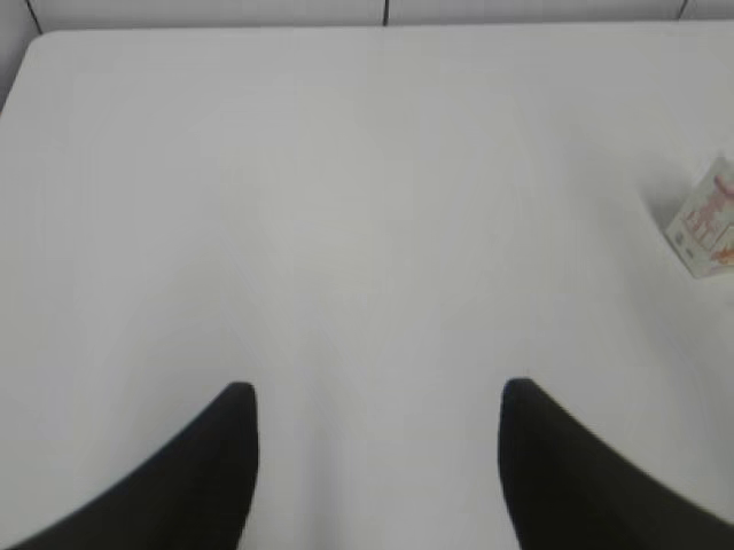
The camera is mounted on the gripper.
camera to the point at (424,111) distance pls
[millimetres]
591 millimetres

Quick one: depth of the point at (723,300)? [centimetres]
45.7 centimetres

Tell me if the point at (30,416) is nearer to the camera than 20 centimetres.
no

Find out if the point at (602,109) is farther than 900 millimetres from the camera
no

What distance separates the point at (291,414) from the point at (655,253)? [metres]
0.332 metres

